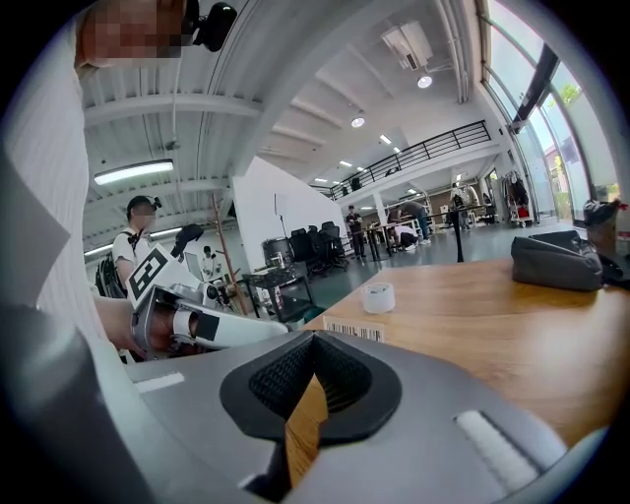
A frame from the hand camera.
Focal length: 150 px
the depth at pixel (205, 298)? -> approximately 6 inches
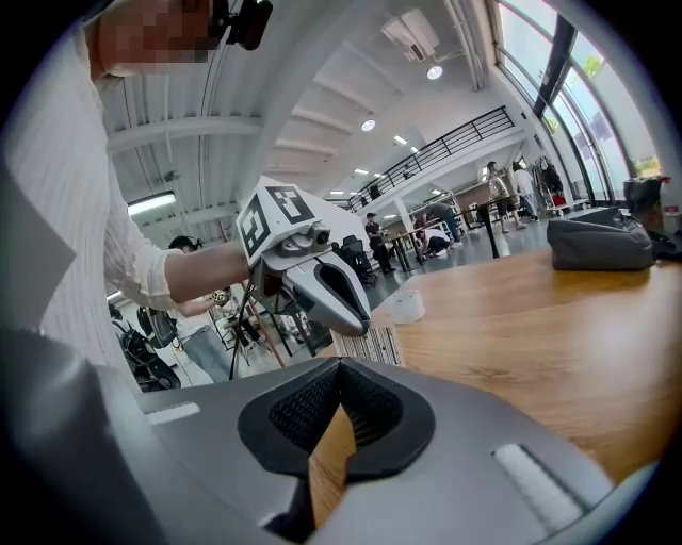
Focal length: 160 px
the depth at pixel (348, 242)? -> approximately 140 inches
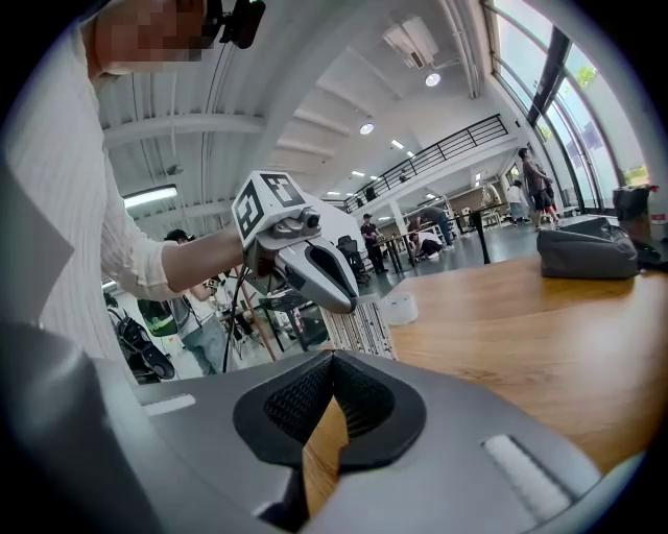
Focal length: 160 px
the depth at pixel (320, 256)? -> approximately 8 inches
